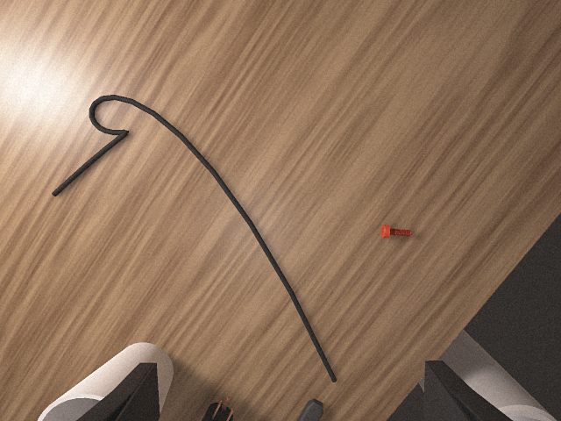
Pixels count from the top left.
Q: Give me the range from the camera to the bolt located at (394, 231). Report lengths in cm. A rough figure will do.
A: Around 31 cm.
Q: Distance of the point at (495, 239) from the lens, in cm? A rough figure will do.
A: Estimated at 31 cm.
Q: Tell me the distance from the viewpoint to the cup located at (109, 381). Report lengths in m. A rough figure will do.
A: I'd estimate 0.26 m.
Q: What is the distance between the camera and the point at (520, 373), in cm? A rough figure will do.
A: Depth: 131 cm.
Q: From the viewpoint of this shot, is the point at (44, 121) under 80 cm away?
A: yes
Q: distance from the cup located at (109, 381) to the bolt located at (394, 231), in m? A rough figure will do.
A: Straight line: 0.25 m.
